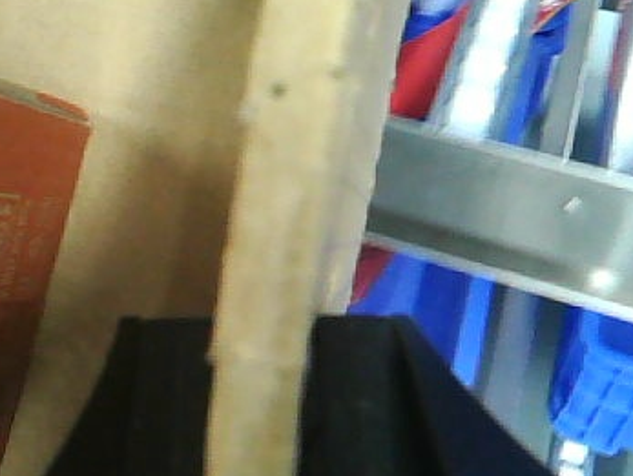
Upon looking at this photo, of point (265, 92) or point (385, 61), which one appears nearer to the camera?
point (265, 92)

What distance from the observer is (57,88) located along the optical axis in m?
0.25

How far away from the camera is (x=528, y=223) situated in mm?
426

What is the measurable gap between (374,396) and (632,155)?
1.286 feet

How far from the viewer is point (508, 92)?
0.47 m

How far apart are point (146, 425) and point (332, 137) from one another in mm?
35

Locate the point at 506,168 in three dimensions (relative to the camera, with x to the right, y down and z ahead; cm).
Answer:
(8.7, -3.2, 41.8)

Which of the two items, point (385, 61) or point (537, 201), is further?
point (537, 201)

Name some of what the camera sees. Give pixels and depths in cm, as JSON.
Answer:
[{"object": "tall box", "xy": [318, 57], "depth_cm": 7.6}]

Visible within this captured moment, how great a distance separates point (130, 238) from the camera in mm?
248

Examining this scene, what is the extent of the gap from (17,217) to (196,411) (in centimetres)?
12.5

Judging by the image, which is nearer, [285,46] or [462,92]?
[285,46]

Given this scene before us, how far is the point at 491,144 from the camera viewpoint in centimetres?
42.0

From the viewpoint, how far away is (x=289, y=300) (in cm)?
7.9

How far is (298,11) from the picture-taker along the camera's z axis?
77mm

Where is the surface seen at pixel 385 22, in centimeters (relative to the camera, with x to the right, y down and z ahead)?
(0.9, -2.9, 11.9)

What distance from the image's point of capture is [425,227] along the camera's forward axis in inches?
17.36

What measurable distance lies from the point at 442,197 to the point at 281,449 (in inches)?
14.12
